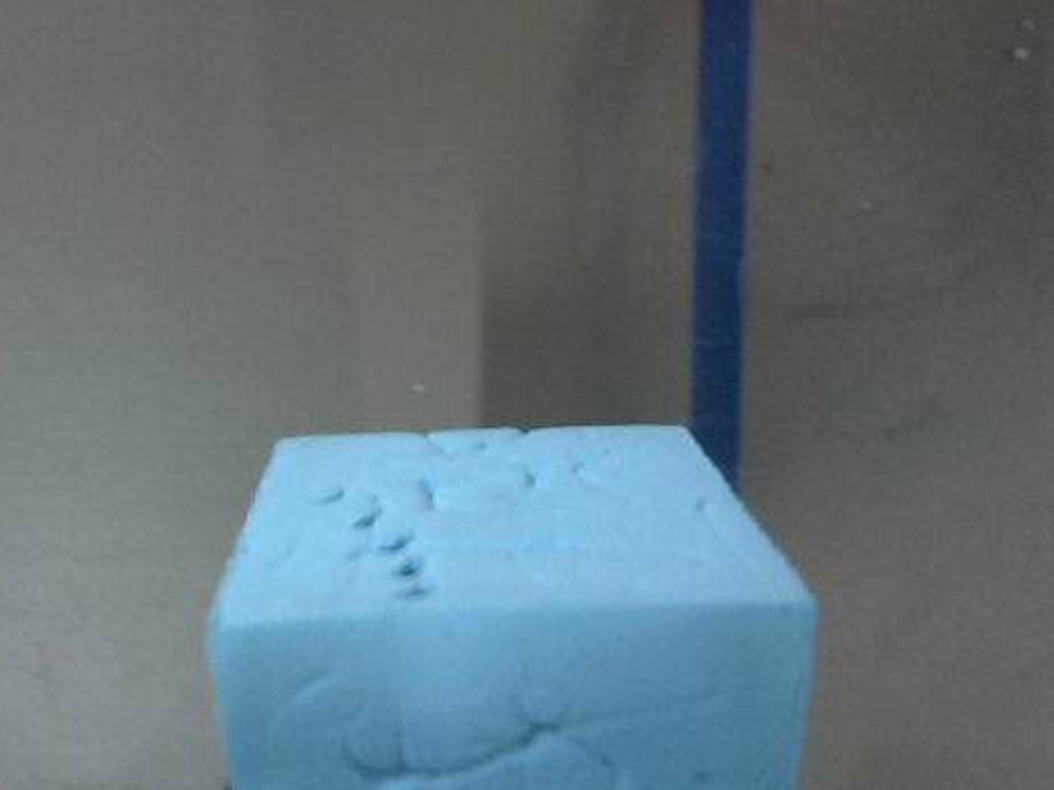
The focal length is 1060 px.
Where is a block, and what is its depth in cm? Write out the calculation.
Position in the image: (508, 654)
Edges: (215, 676), (809, 676)
Span in the image = 809 − 215 = 594 px
Physical span ≈ 6.0 cm
Distance from the camera = focal length × physical span ÷ span in the image = 1060 × 6.0 ÷ 594 = 10.7 cm
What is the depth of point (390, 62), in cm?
21.6
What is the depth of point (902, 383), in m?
0.217
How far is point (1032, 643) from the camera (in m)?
0.223
